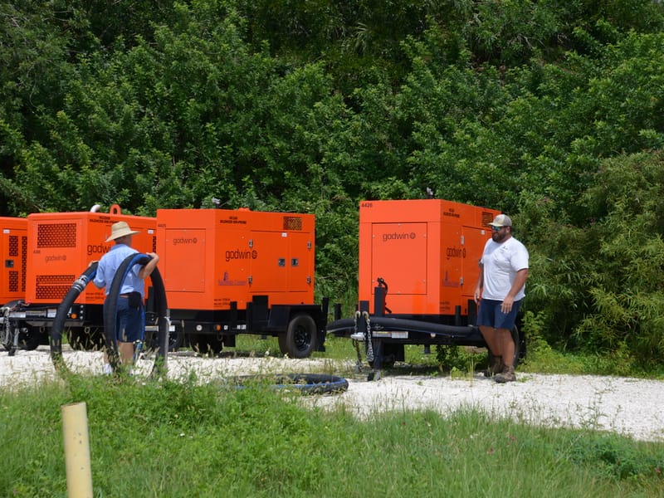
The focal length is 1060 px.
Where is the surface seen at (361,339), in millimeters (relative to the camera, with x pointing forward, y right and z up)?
(15474, 430, -1326)

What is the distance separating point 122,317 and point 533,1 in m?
24.0

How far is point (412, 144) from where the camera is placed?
95.7 ft

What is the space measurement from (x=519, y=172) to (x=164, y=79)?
38.1 feet

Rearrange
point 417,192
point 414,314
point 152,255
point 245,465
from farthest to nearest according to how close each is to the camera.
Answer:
point 417,192
point 414,314
point 152,255
point 245,465

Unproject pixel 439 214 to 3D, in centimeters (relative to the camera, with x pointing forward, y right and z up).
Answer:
(1581, 160, 51)

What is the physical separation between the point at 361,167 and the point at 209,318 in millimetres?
11349

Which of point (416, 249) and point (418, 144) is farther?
point (418, 144)

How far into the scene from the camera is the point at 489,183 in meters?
24.4

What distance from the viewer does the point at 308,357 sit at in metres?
20.2

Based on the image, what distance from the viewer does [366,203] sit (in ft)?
54.2

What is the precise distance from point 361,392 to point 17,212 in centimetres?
1872

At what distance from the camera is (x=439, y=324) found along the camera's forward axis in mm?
15299

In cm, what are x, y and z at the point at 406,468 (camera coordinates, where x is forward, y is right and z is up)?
(746, 52, -154)

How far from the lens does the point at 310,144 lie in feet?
97.3

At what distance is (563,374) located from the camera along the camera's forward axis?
16368 mm

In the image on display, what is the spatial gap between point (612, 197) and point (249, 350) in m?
7.76

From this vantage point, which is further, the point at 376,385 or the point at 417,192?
the point at 417,192

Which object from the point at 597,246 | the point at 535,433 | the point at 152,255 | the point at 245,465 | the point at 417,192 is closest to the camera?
the point at 245,465

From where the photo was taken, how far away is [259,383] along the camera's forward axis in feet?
31.4

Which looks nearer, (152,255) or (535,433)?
(535,433)

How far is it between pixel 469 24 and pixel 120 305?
71.3ft

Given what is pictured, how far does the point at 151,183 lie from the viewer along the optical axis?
95.1 feet
